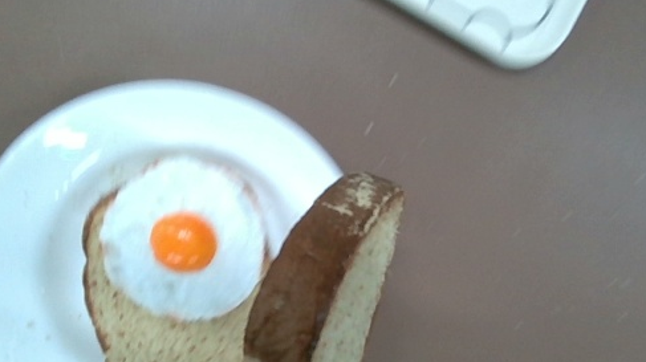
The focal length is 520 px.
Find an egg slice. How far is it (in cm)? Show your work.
Pixel: (183, 240)
Opposite edges: (100, 238), (265, 238)
Apparent size = 265 − 100 = 165 px
Real size ≈ 9.4 cm
Depth = focal length × real size ÷ apparent size = 520 × 9.4 ÷ 165 = 29.6 cm
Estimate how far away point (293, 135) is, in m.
0.286
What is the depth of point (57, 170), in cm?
28.3
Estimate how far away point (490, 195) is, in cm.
34.5
